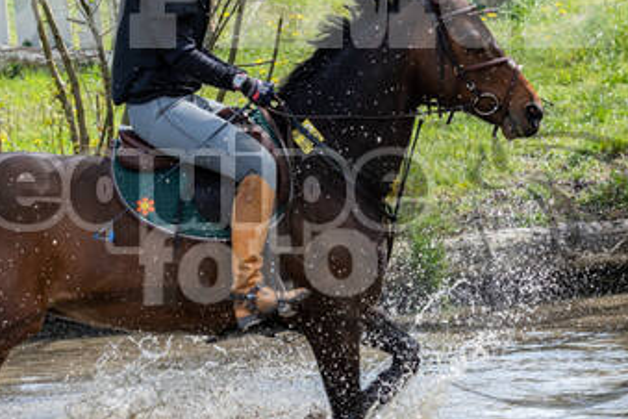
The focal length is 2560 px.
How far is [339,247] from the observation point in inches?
469

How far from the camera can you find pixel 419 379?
13.1 m

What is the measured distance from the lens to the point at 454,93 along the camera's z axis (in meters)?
12.0

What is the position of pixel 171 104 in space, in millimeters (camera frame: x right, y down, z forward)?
(-640, -470, 11497)

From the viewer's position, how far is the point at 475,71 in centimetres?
1196

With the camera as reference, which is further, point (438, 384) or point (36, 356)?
point (36, 356)

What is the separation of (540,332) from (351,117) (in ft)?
15.6

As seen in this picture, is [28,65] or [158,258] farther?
[28,65]

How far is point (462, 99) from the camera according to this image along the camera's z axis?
1203cm

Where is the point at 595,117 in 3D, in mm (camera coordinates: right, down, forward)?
(2361, -769, 21431)

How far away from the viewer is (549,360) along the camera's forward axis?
590 inches

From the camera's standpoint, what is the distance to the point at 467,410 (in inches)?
530

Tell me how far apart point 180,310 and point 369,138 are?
1.20 m

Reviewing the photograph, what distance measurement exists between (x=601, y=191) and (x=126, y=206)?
8.06 meters

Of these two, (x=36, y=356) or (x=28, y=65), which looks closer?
(x=36, y=356)

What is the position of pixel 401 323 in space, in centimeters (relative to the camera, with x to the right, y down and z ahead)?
(59, 77, 1727)

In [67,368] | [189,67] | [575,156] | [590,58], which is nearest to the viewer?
[189,67]

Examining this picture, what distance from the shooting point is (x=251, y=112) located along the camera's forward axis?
1188 centimetres

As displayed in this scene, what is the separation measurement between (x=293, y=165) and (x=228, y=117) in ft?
1.39

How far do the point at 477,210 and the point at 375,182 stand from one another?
23.2 ft

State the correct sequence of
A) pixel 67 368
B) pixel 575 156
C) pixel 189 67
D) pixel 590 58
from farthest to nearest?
pixel 590 58, pixel 575 156, pixel 67 368, pixel 189 67

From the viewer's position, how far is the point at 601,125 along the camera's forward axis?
828 inches

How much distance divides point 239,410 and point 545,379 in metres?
1.81
